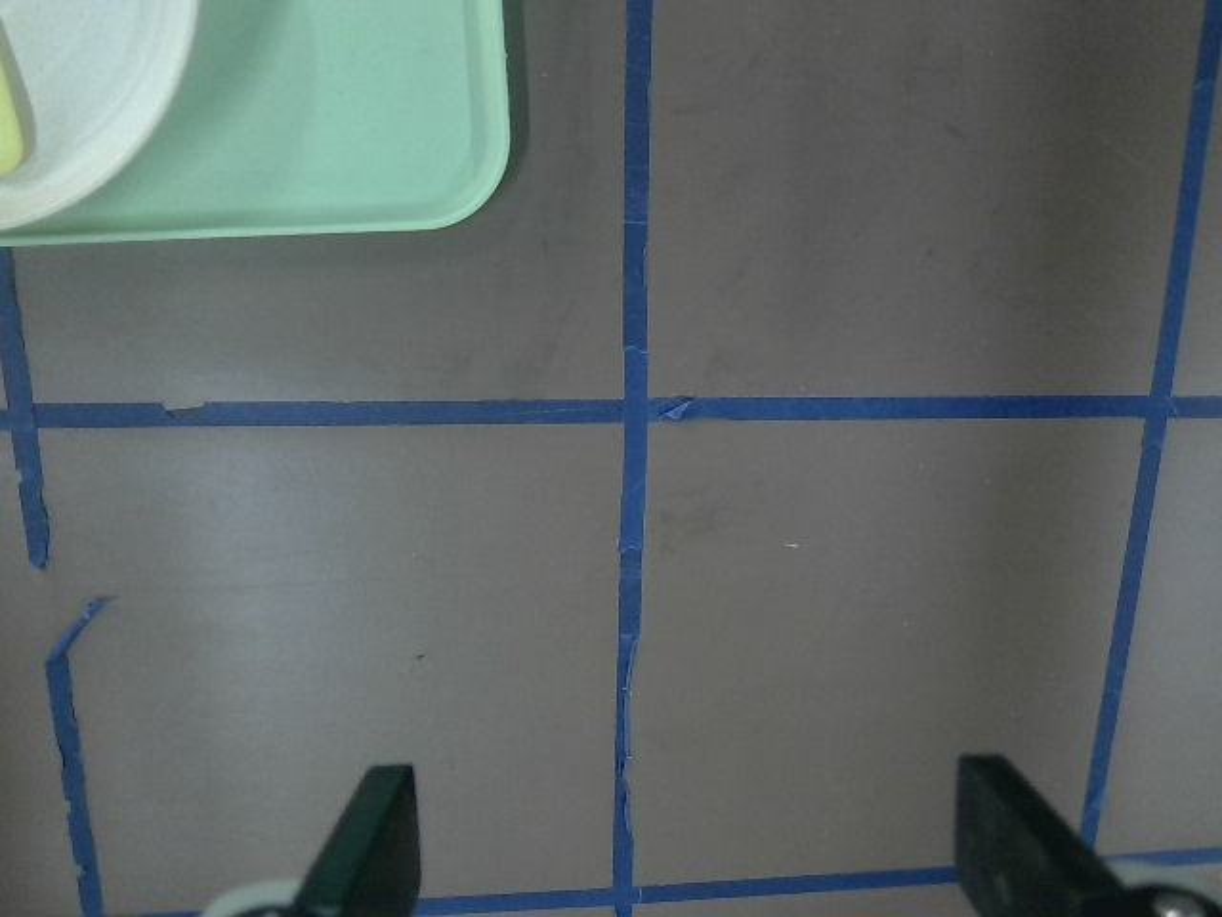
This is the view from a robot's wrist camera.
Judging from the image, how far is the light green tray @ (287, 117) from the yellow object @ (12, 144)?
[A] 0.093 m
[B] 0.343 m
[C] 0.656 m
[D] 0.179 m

A

